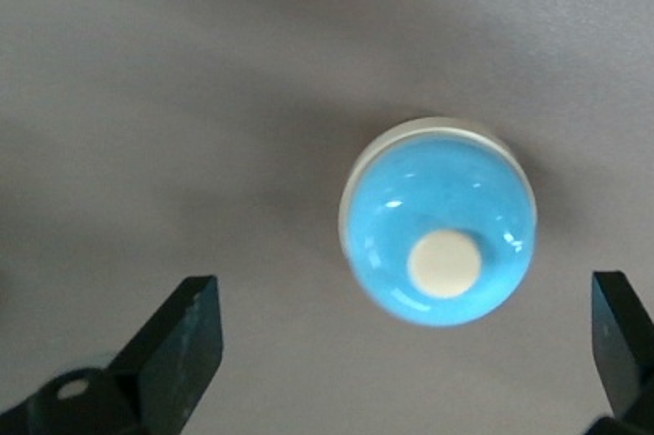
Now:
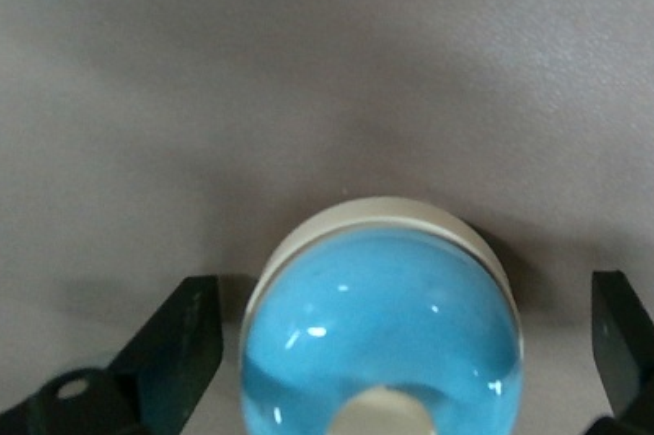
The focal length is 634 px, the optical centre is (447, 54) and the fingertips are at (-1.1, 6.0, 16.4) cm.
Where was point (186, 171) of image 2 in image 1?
[277, 97]
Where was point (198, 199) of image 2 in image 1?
[287, 116]
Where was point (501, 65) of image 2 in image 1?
[517, 22]
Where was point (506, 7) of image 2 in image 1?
out of view
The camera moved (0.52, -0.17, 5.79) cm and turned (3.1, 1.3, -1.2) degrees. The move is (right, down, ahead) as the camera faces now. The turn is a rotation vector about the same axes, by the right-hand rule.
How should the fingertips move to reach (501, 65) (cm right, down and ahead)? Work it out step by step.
Match in image 1: (517, 22)
Lens distortion: small
Corrected for the turn = (517, 22) rotated by (-3.1, -1.3, 1.2) degrees = (503, 58)
Shift in y = 58 - 65 = -7 px, too small to triangulate
Depth by eye ~ 14.7 cm
Right of the camera = (x - centre x) * depth / focal length = (501 - 447) * 14.7 / 634 = 1.3 cm
Down from the camera = (y - centre y) * depth / focal length = (65 - 54) * 14.7 / 634 = 0.3 cm
Offset = (right, down, depth) - fingertips = (1.3, 0.3, 14.7) - (-1.1, 6.0, 16.4) = (2.4, -5.7, -1.7) cm
Would the fingertips close on that exact spot? no
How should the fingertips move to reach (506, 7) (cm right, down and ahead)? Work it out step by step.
Match in image 1: out of view, so can't triangulate
Depth by eye ~ 14.6 cm
Right of the camera = (x - centre x) * depth / focal length = (506 - 447) * 14.6 / 634 = 1.4 cm
Down from the camera = (y - centre y) * depth / focal length = (7 - 54) * 14.6 / 634 = -1.1 cm
Offset = (right, down, depth) - fingertips = (1.4, -1.1, 14.6) - (-1.1, 6.0, 16.4) = (2.5, -7.1, -1.8) cm
Would the fingertips close on that exact spot? no
